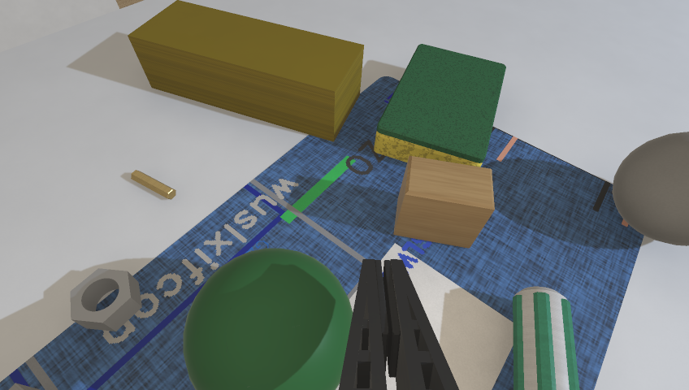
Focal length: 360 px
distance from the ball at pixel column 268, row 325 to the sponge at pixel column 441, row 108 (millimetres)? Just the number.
187
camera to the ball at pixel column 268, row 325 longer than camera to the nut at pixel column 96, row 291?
no
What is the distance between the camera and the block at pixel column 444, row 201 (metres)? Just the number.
0.18
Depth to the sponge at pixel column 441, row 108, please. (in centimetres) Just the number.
25
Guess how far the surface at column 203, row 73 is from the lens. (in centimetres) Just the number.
25
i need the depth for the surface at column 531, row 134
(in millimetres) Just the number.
273
